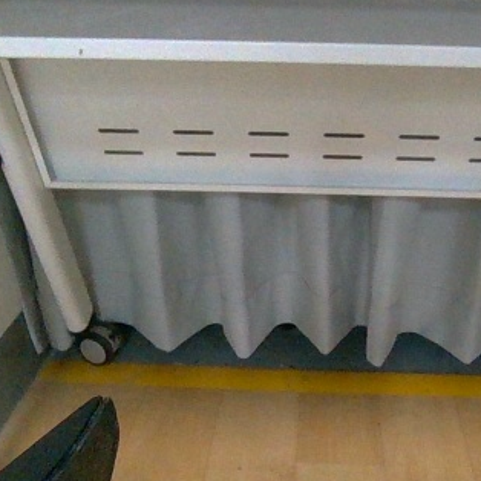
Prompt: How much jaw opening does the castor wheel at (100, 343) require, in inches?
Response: Approx. 2.6in

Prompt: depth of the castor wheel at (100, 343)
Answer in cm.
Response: Approx. 92.8cm

